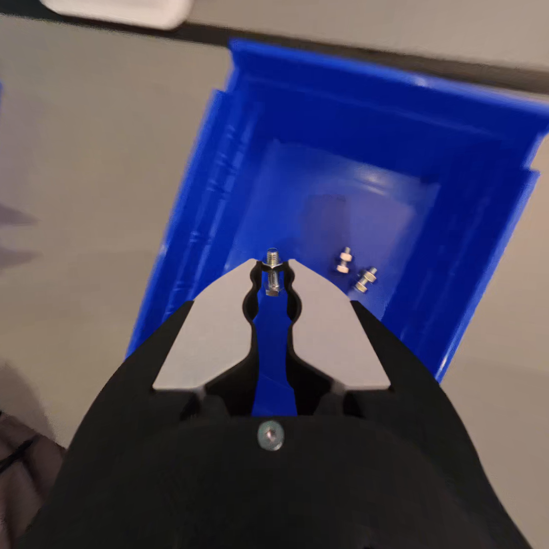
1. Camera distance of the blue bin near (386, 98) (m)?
0.159 metres
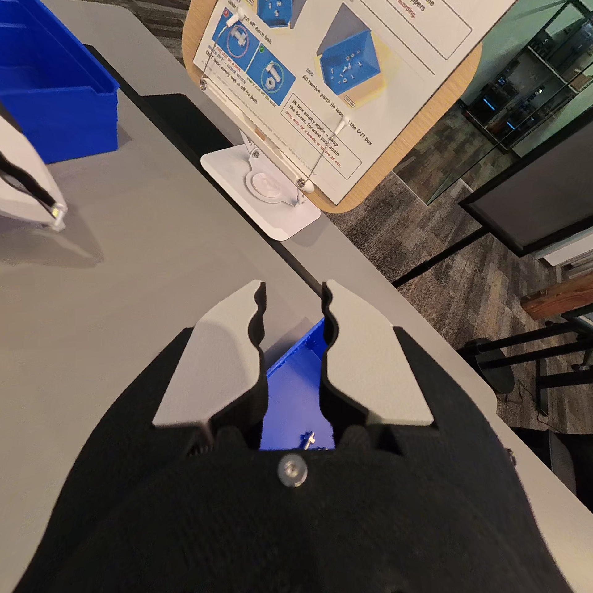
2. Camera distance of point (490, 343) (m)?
0.760 metres
